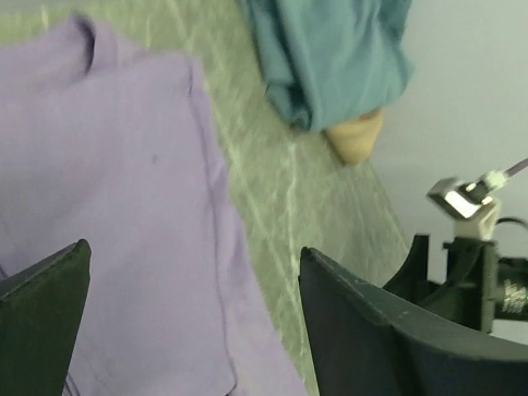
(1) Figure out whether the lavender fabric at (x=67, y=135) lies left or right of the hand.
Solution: Left.
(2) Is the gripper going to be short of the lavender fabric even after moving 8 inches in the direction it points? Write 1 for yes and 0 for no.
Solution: 0
